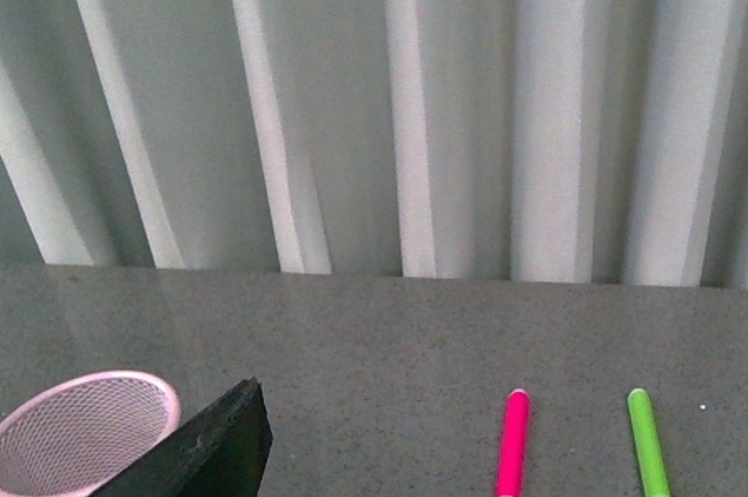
> What's the remaining forward stroke to the green marker?
roughly 23.1 centimeters
> Is the fingertip distance to the pink pen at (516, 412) shorter than 80 centimeters? Write 1 for yes and 0 for no.
1
> Looking at the image, how far left or right of the fingertips is the green marker?
10.5 centimeters to the right
